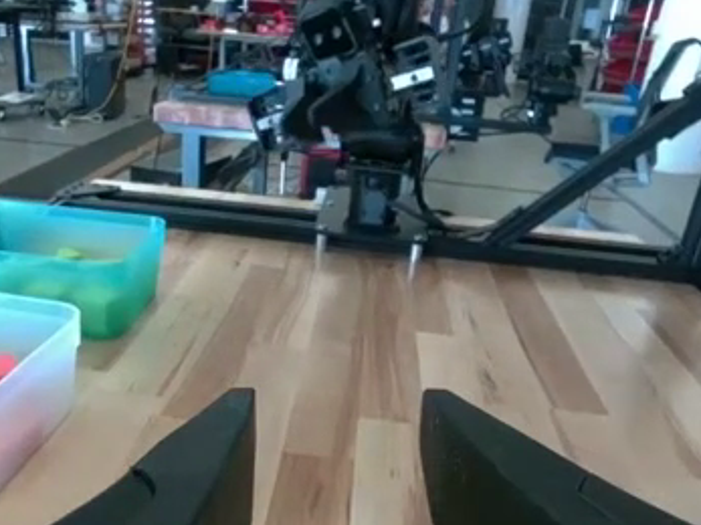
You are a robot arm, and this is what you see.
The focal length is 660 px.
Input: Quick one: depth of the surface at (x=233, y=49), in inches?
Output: 142.9
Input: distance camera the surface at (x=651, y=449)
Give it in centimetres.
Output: 42.9
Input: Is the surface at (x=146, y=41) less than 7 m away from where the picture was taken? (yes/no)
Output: yes
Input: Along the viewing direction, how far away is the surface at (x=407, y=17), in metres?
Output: 0.629
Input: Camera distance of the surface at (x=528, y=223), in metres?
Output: 0.738
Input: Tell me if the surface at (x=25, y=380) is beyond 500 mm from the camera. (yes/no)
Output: no
